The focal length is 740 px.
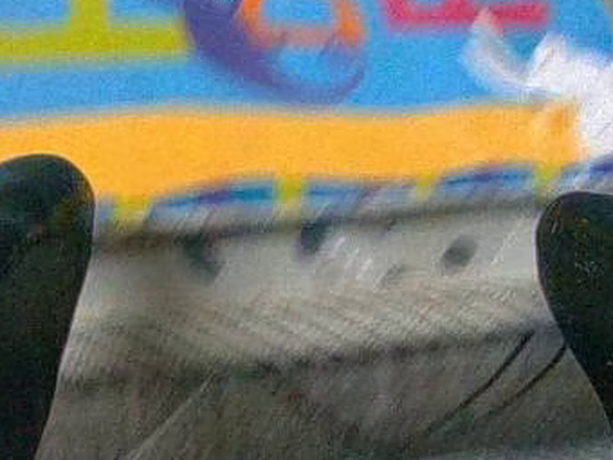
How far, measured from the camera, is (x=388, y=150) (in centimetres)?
14.7

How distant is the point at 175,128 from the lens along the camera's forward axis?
0.440ft

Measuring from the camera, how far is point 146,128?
132mm

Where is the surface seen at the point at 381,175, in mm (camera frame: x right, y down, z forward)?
(15, -11, 145)

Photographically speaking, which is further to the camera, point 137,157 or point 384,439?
point 384,439

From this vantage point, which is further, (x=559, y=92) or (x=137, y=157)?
(x=559, y=92)

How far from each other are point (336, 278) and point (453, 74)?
0.174ft

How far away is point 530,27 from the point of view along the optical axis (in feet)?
0.539

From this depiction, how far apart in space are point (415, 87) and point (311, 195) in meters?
0.035

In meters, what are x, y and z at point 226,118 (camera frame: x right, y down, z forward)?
(-0.016, -0.022, 0.138)

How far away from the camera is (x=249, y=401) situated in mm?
141

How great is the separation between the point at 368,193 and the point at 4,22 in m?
0.077

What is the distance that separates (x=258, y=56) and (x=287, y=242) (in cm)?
3.8

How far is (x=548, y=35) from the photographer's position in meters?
0.165

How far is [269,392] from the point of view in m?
0.140

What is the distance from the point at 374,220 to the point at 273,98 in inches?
1.23

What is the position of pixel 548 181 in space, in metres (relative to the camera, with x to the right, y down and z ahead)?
(0.050, -0.010, 0.153)

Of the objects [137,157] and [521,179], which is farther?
[521,179]

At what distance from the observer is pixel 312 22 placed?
151 mm

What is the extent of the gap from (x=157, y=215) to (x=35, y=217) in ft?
0.165

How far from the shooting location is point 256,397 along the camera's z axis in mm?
141
